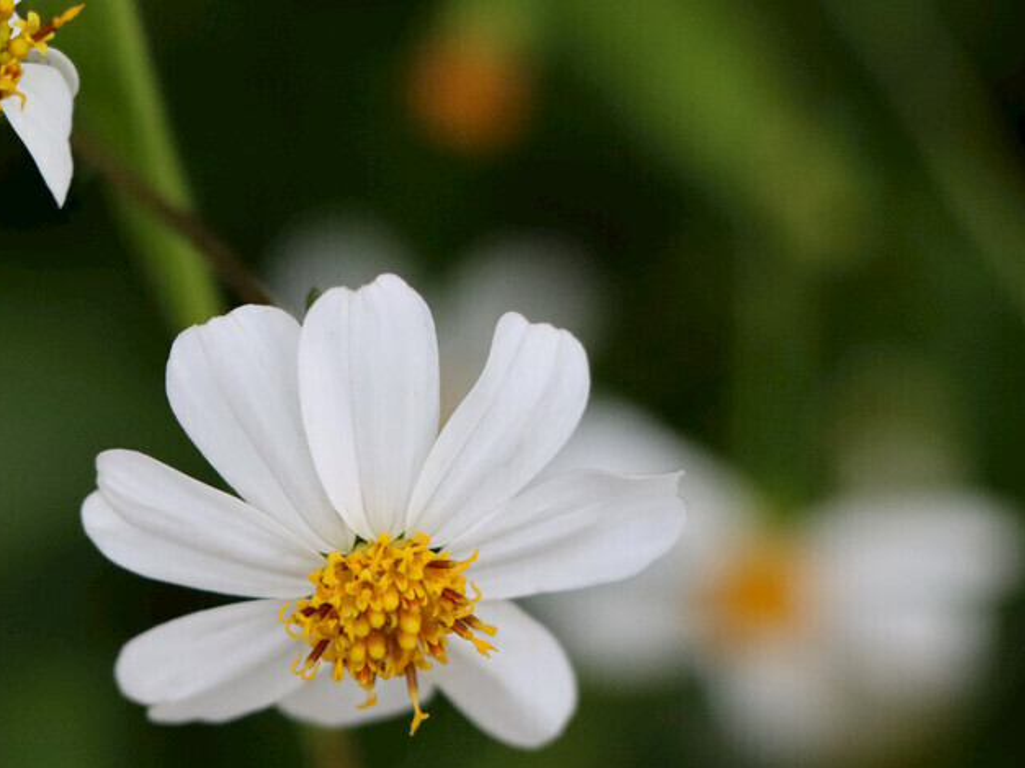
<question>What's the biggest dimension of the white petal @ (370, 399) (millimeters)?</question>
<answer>12 mm</answer>
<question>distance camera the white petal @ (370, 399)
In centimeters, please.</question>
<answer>9.9 cm</answer>
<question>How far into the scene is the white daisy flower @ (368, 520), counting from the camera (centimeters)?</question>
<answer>10.5 cm</answer>
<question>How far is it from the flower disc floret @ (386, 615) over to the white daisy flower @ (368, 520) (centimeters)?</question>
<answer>0.5 cm</answer>
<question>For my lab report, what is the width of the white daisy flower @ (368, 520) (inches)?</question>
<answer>1.2 in</answer>
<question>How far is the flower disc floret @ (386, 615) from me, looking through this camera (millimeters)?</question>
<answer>103 mm</answer>
